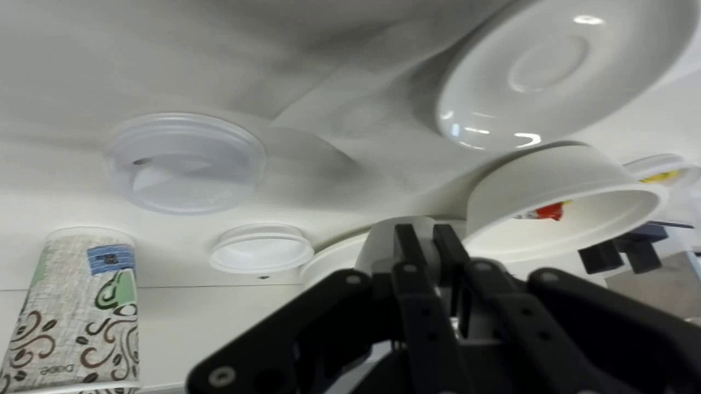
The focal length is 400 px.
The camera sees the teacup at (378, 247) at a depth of 18.2 centimeters.
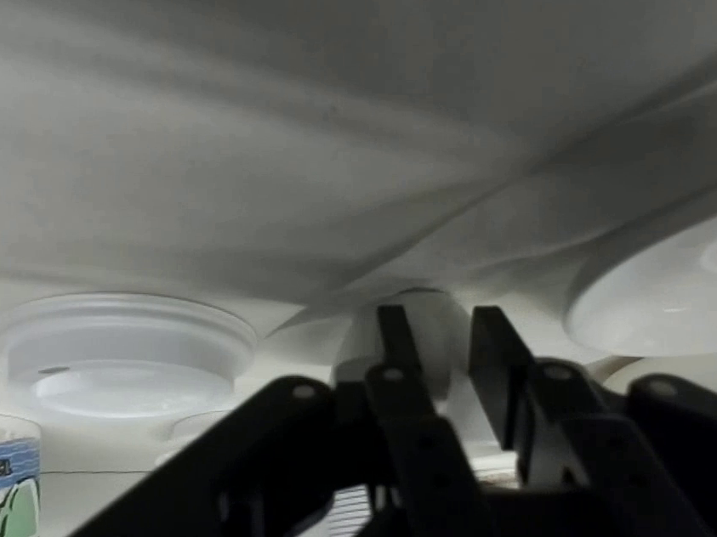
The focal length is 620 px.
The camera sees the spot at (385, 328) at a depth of 15.3 centimeters.
